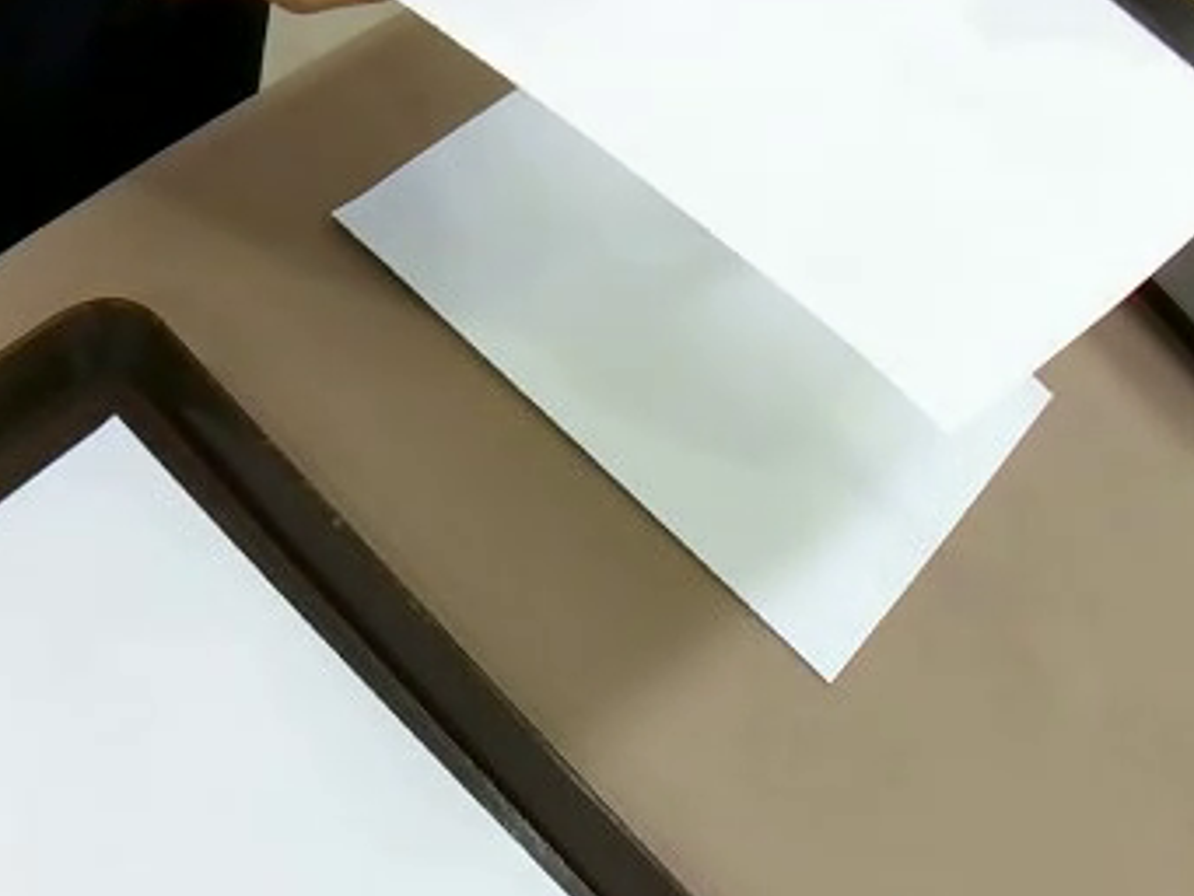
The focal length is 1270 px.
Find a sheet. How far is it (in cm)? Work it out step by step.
Position in the image: (691, 379)
Endpoints: (485, 114), (940, 540)
Size in the image = sqrt((940 - 485)**2 + (540 - 114)**2) = 623 px
Physical size ~ 29.2 cm
Distance from the camera = focal length * physical size / size in the image = 1270 * 29.2 / 623 = 59.5 cm
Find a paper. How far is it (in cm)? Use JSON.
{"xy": [85, 736], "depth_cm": 44.1}
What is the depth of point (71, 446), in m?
0.479
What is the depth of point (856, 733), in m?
0.506
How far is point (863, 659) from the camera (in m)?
0.519
